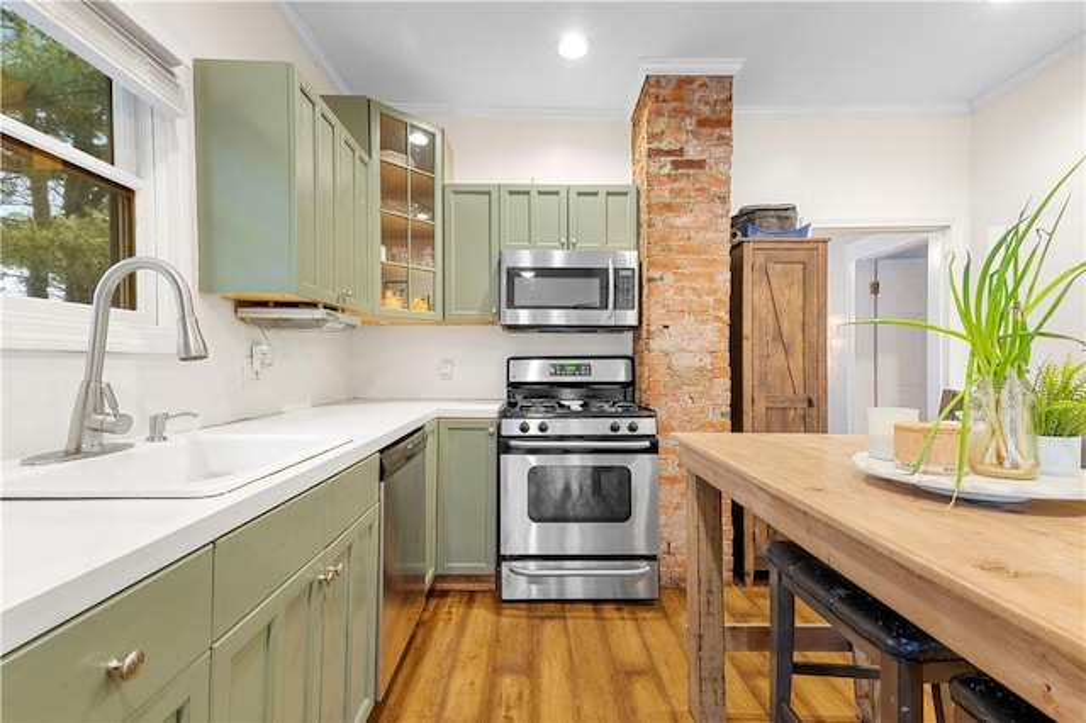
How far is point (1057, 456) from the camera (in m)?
0.887
